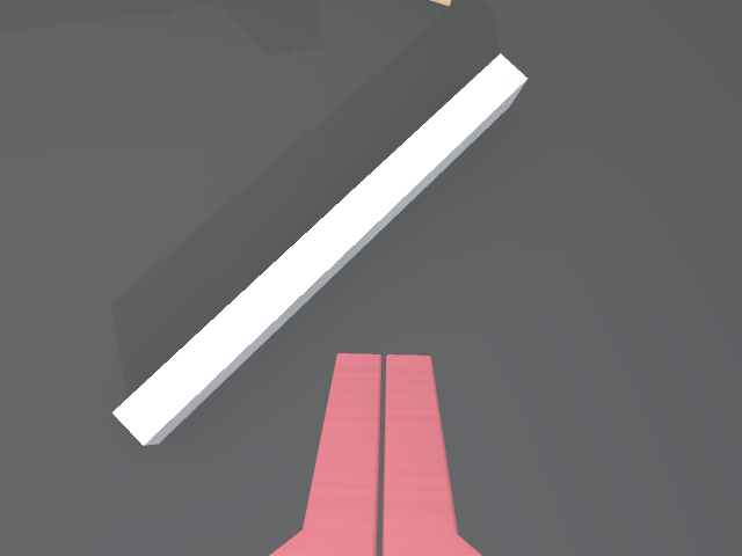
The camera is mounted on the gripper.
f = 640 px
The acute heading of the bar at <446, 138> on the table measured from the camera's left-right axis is 46 deg.
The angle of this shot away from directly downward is 15 deg.
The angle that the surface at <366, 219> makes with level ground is 1 deg.
